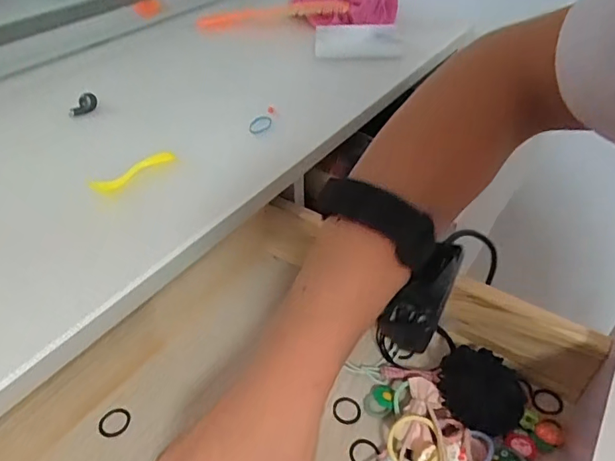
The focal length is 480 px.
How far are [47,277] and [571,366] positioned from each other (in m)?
0.57

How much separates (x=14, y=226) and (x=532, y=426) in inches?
24.30

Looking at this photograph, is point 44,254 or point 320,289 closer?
point 320,289

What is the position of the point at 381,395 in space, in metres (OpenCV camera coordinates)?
(0.053, 0.119, 0.349)

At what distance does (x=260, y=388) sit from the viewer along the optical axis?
8.87 inches

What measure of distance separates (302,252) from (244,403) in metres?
0.23

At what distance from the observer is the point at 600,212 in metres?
0.61

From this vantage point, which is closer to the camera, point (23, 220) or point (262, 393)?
point (262, 393)

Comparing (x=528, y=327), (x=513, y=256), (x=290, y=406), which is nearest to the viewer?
(x=290, y=406)

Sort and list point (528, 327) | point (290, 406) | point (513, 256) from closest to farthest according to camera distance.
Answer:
point (290, 406)
point (528, 327)
point (513, 256)

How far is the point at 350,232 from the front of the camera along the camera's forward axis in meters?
0.25

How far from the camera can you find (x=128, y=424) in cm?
34.4

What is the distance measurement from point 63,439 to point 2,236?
15.10 inches

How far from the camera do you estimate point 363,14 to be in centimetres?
64.7

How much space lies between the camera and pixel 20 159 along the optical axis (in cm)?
65.3

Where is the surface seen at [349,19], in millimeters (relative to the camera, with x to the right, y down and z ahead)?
(56, -281, 644)

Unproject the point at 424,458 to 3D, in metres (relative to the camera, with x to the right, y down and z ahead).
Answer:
(0.073, 0.143, 0.304)

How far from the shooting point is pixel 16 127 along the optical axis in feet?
2.12

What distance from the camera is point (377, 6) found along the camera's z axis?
637mm

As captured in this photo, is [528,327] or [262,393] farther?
[528,327]

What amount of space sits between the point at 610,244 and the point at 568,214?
95 millimetres

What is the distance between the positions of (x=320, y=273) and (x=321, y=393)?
5.7 centimetres

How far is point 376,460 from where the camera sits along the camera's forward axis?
318 millimetres
